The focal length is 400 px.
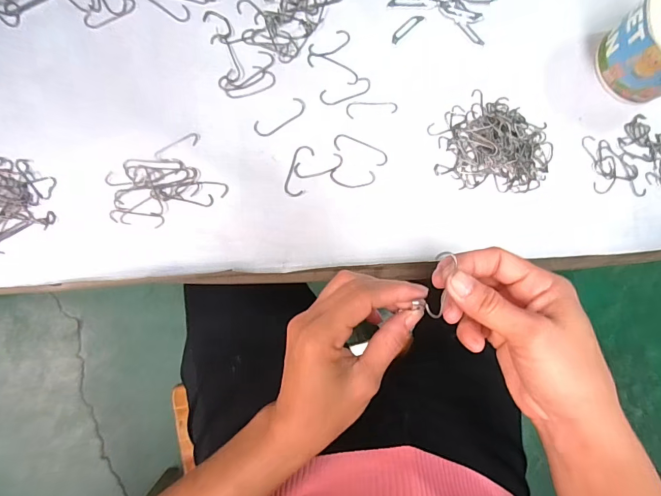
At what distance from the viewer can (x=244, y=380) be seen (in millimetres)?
392

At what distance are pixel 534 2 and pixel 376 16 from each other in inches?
6.23

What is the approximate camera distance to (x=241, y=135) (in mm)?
344

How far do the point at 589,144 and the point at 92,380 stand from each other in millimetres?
1170

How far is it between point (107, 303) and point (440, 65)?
3.278ft

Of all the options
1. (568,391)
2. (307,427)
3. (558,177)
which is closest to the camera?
(568,391)

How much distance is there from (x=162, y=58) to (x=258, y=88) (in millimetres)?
80

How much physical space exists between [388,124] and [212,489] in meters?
0.30

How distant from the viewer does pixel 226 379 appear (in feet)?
1.30

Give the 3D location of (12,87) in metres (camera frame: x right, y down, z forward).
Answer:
(-0.248, -0.126, 0.338)

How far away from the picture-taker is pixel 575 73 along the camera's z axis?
1.191ft

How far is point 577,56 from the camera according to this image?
1.196ft

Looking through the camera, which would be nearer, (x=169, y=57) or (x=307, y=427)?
(x=307, y=427)

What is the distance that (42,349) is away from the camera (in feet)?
3.46

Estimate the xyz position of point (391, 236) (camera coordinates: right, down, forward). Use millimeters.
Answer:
(53, -10, 339)

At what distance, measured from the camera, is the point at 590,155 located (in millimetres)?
360

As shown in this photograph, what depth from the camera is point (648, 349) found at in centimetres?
108.1

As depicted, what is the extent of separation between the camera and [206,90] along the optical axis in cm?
34.5

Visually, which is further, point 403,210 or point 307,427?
point 403,210

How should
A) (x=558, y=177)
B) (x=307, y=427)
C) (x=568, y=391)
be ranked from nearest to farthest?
1. (x=568, y=391)
2. (x=307, y=427)
3. (x=558, y=177)

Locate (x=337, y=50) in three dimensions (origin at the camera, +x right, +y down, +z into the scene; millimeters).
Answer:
(7, -177, 356)

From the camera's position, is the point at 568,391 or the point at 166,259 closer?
the point at 568,391

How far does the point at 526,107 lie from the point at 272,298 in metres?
0.30
